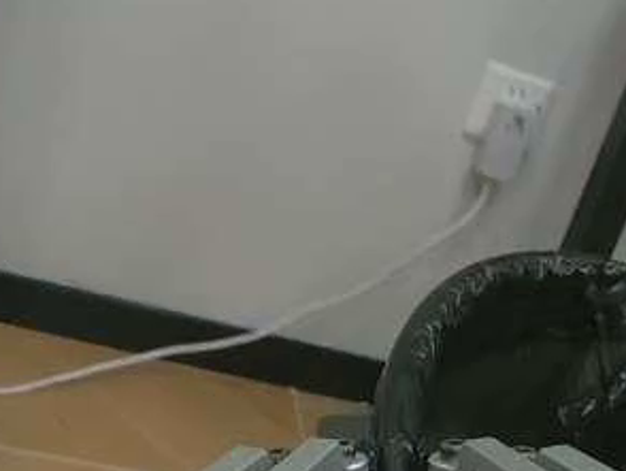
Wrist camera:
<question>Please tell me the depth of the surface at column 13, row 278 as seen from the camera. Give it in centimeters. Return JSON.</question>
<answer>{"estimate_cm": 91.9}</answer>
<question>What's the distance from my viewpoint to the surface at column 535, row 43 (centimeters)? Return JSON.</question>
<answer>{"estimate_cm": 90.6}</answer>
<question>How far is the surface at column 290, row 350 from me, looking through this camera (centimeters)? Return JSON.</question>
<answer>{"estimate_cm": 97.9}</answer>
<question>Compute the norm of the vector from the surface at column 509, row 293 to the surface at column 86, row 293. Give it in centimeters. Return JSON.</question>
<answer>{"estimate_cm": 73.3}</answer>
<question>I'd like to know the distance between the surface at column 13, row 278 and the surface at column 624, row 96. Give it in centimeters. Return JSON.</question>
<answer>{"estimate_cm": 66.7}</answer>
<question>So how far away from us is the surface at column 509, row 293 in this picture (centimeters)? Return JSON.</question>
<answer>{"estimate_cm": 27.3}</answer>
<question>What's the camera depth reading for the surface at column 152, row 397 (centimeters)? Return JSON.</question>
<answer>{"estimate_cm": 88.4}</answer>
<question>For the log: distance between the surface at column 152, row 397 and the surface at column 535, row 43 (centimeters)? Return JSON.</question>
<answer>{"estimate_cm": 56.0}</answer>
